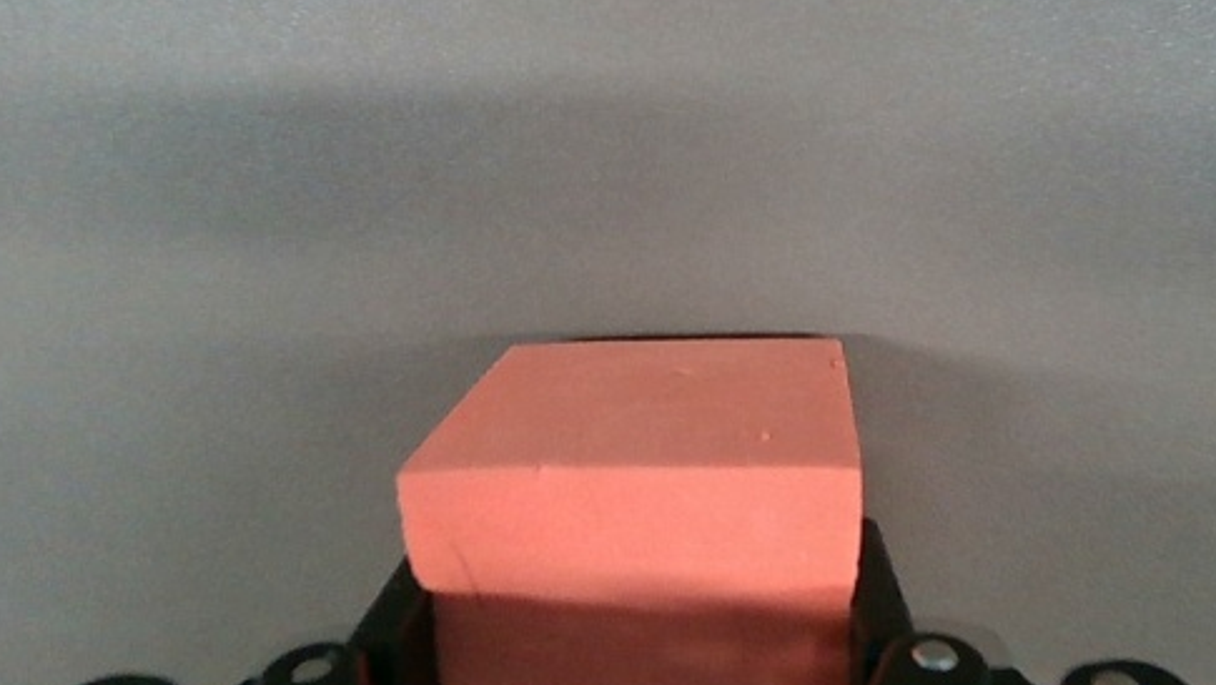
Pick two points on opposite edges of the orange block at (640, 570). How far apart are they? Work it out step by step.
True size ≈ 5.9 cm
Edges: (417, 570), (853, 570)
Apparent size = 853 - 417 = 436 px
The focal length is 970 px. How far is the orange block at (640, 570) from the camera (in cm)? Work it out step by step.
Depth = focal length × true size / apparent size = 970 × 5.9 / 436 = 13.1 cm
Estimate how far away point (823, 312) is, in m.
0.190
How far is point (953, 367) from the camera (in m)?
0.189
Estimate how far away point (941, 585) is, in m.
0.195
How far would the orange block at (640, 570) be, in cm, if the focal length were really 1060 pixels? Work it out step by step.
Depth = focal length × true size / apparent size = 1060 × 5.9 / 436 = 14.3 cm
